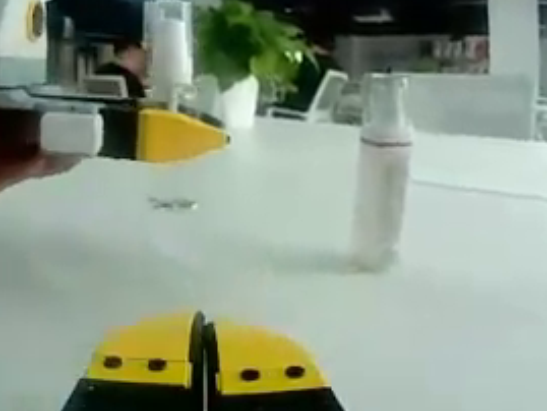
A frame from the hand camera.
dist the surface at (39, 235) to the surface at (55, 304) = 10.8 cm
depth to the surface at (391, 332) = 20.3 cm
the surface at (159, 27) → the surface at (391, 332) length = 20.6 cm
